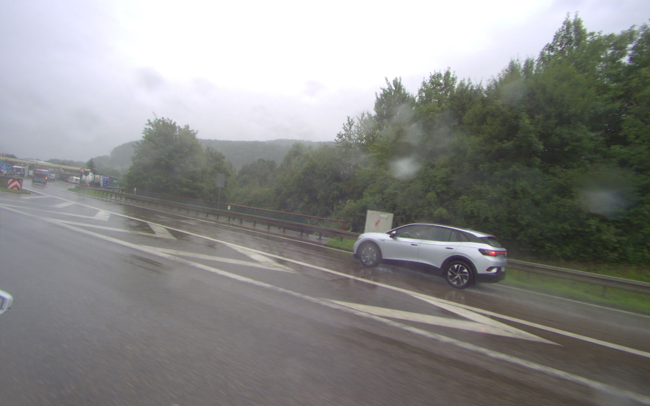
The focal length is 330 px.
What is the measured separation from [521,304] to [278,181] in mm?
67707

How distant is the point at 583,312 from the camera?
24.4 feet

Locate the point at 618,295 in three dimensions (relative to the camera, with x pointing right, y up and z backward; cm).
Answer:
(878, -242, -1005)

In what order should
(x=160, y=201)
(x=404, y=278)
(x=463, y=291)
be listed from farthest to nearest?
(x=160, y=201) → (x=404, y=278) → (x=463, y=291)

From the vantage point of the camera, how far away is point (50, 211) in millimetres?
25796

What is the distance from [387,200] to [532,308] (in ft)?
42.3

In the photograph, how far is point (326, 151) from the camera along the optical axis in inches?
2566

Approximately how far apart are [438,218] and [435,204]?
96 cm

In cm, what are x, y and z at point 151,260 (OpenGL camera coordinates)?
(-387, -102, -740)

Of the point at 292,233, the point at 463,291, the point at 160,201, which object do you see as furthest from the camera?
the point at 160,201

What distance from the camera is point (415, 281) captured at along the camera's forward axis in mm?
9390

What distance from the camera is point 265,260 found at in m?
9.20

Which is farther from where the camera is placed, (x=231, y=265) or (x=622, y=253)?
(x=622, y=253)

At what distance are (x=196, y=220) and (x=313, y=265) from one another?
1510cm

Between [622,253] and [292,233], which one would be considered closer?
[622,253]

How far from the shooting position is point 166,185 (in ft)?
117

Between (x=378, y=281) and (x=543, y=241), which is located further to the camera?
(x=543, y=241)

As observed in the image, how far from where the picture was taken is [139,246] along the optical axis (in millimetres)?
8836

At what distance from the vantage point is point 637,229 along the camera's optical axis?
44.7ft

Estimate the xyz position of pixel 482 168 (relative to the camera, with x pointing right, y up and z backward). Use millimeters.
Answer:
(7710, 2082, -16447)

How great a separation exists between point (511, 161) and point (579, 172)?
9.83ft

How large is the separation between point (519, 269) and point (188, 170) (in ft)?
115

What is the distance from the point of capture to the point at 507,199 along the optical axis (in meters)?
15.6
